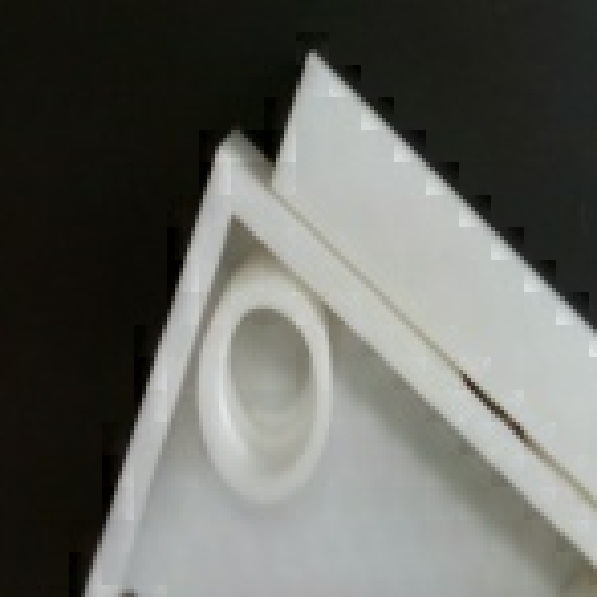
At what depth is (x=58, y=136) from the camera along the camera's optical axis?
0.185 metres

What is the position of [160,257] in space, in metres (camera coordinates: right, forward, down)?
(-0.039, 0.188, -0.006)

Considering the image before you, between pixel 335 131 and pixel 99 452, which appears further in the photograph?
pixel 99 452

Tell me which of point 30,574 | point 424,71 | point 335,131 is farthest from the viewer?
point 30,574

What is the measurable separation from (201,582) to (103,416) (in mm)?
40

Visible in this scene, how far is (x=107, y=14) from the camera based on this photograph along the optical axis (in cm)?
18.0

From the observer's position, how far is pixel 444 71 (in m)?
0.178

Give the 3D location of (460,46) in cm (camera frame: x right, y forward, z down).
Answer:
(4.5, 17.7, -4.0)

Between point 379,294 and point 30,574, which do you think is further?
point 30,574

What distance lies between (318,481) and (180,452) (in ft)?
0.132

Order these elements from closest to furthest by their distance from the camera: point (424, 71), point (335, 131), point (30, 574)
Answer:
point (335, 131)
point (424, 71)
point (30, 574)

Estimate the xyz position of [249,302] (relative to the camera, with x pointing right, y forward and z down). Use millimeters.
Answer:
(-12, 162, 1)

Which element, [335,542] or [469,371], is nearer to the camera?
[469,371]

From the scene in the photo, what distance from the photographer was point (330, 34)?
178 mm

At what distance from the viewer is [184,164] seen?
0.184m

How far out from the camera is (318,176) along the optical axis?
0.509 ft

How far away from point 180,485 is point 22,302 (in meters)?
0.052

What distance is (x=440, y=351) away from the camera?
160 mm

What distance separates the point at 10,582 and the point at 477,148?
6.13 inches

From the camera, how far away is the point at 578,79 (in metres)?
0.176

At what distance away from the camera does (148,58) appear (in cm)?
18.1

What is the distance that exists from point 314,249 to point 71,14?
7.8cm

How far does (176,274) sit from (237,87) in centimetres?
3.5
